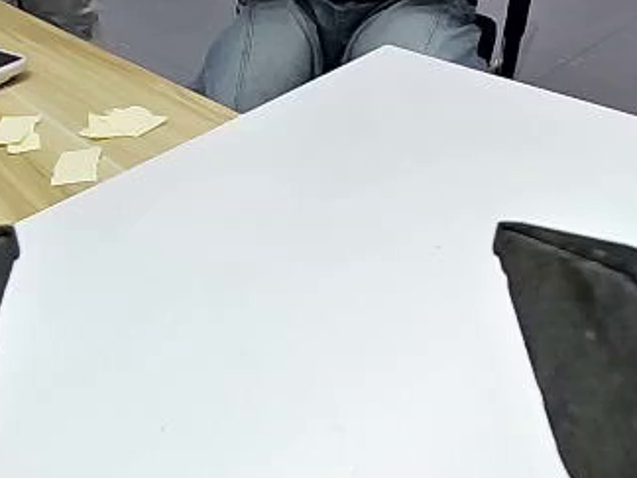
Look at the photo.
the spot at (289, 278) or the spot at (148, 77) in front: The spot at (289, 278)
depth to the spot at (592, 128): 48 centimeters
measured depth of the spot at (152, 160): 44 centimeters
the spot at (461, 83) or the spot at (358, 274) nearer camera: The spot at (358, 274)
